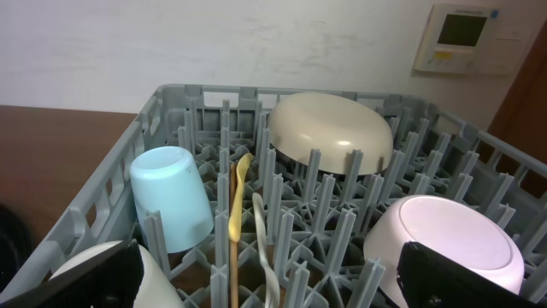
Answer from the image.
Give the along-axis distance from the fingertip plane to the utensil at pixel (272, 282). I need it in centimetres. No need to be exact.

~10 cm.

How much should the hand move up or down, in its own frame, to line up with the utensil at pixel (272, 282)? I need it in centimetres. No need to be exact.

Down by 13 cm.

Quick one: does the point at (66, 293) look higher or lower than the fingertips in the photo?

Lower.

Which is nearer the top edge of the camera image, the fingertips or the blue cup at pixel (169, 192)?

The blue cup at pixel (169, 192).

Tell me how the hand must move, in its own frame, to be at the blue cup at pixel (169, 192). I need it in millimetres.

Left by 89 mm, down by 60 mm, forward by 132 mm.

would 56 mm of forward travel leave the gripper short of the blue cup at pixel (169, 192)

Yes.

